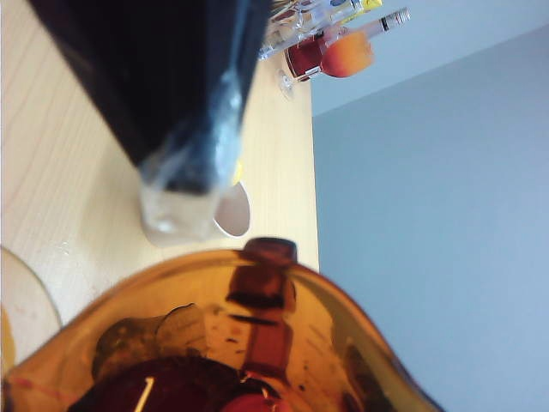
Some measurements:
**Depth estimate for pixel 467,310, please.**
1560 mm.

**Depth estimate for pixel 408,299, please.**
1701 mm.

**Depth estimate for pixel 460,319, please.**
1558 mm.

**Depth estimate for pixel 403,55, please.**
2177 mm.

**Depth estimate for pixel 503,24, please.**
1968 mm.

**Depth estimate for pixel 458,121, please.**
2003 mm.

